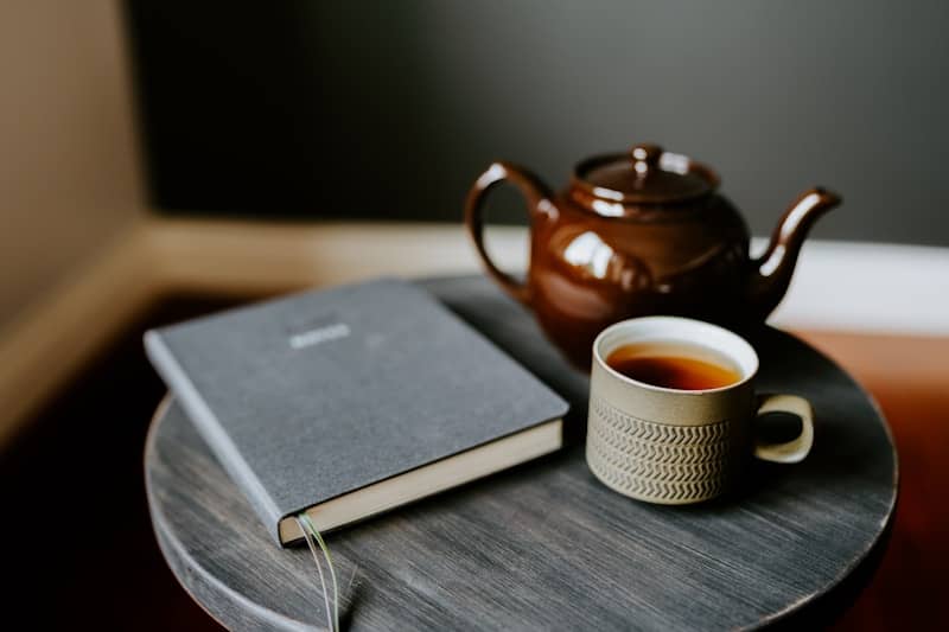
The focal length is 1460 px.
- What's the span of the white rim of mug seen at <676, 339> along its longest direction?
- around 8.1 centimetres
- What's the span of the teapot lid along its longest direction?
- around 7.6 centimetres
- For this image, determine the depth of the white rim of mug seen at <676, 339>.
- Maybe 73.7 centimetres.
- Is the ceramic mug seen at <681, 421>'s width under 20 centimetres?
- yes
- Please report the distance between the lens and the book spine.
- 74.1 centimetres, roughly.
